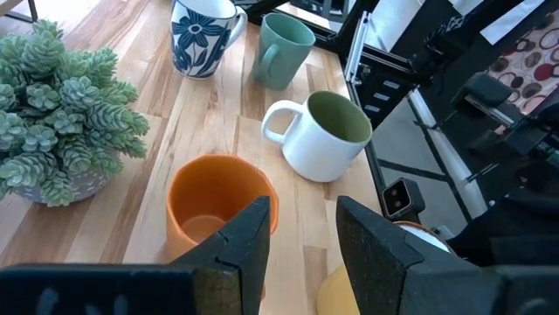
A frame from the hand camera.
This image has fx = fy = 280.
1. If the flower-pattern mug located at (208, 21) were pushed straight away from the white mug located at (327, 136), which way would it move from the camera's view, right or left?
left
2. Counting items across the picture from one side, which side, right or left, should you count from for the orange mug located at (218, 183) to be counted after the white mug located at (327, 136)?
right
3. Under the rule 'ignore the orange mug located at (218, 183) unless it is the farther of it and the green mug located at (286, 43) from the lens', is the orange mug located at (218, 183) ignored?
yes
